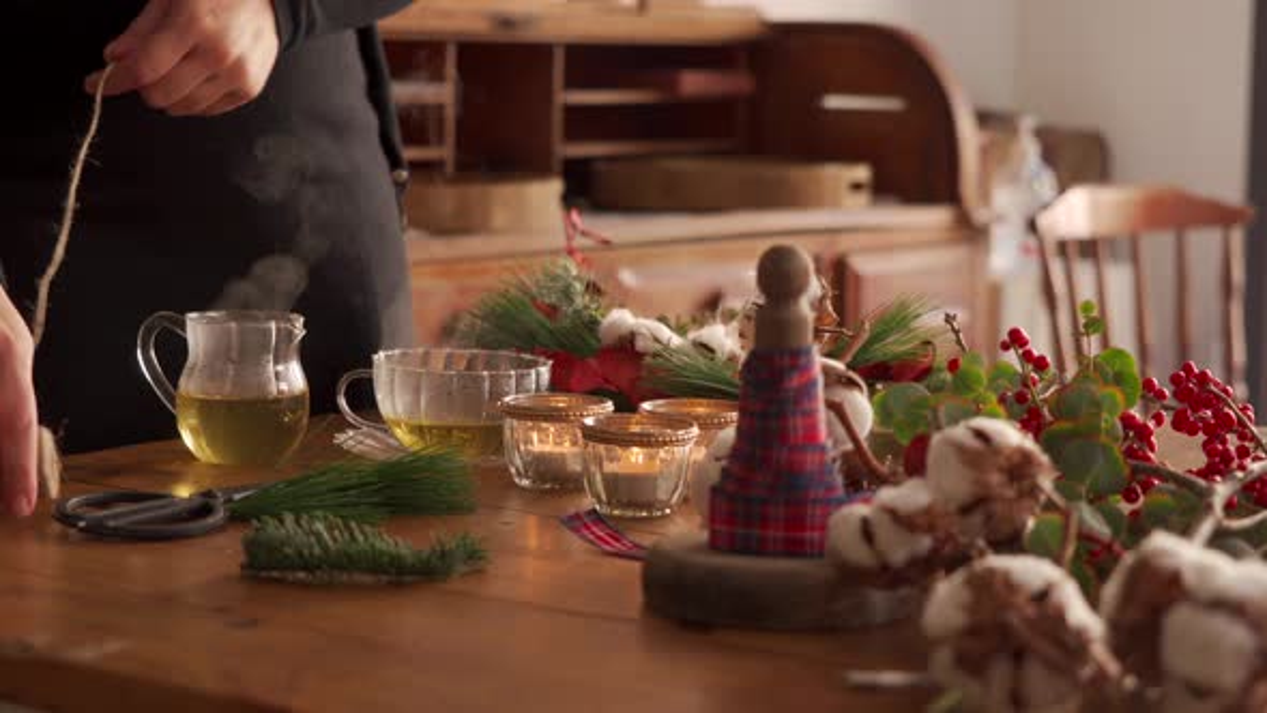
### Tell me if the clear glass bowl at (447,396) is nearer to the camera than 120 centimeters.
no

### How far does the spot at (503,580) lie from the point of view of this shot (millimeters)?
1762 millimeters

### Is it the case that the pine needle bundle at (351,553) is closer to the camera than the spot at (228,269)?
yes

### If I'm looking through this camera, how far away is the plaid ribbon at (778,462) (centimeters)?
167.9 centimeters

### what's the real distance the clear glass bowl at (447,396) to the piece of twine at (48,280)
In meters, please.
0.287 meters

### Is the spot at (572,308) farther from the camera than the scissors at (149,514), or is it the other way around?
the spot at (572,308)

